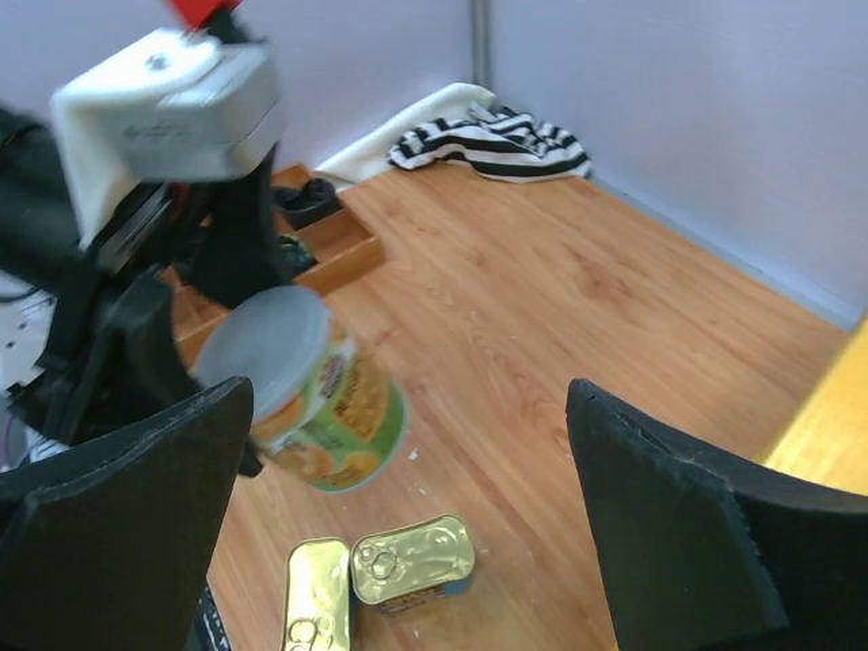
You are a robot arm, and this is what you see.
Where does the lid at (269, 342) lie, in metres, relative to the point between the gripper's closed fingertips? Use camera axes x right, y down, z forward.
[-0.068, -0.010, 0.095]

